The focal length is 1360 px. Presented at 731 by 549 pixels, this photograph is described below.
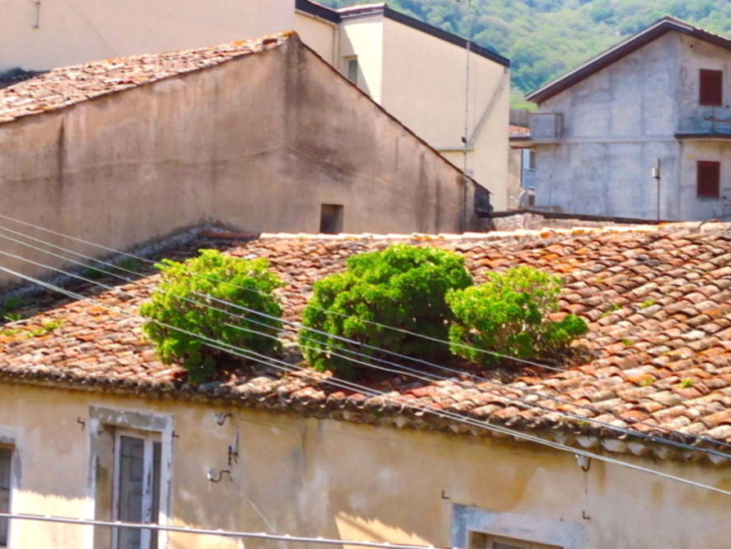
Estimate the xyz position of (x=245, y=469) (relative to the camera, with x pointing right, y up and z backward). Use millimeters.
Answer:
(-1203, -1952, -13556)

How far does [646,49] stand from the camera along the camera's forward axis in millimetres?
40145

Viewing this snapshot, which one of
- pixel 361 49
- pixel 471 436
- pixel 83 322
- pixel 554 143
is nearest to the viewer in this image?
pixel 471 436

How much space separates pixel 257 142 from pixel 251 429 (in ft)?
26.0

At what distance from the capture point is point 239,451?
44.6 ft

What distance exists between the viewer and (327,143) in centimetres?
2132

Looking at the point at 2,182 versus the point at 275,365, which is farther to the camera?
the point at 2,182

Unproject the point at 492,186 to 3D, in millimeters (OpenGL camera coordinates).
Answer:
(3420, 2373, -36642)

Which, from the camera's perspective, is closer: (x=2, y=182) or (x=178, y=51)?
(x=2, y=182)

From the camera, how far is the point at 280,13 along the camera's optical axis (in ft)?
88.2

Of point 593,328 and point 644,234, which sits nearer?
point 593,328

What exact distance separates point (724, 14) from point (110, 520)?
65.2m

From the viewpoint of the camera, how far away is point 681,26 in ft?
127

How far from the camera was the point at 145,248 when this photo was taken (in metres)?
19.6

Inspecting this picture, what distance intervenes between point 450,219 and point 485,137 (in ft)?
43.3

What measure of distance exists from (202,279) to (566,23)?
223 ft

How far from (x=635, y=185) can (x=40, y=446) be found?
28054mm

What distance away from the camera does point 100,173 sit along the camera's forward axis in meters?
19.0

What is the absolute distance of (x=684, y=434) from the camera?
9719mm

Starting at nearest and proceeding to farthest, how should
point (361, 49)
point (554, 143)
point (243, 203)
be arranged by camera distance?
point (243, 203) < point (361, 49) < point (554, 143)

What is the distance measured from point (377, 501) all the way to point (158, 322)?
3216mm

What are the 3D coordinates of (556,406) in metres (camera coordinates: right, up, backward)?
(1.52, -1.05, -10.84)

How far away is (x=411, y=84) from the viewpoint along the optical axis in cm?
3402
